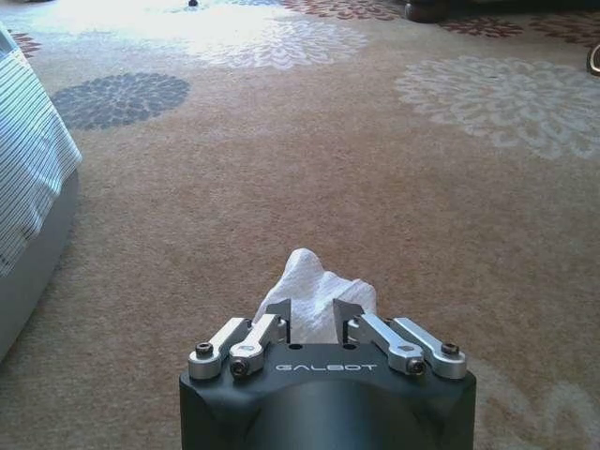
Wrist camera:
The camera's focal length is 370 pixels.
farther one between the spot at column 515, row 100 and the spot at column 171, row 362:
the spot at column 515, row 100
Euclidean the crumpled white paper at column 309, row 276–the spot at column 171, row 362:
116 mm
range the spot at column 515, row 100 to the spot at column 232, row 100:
464 mm
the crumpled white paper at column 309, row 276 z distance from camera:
284 mm
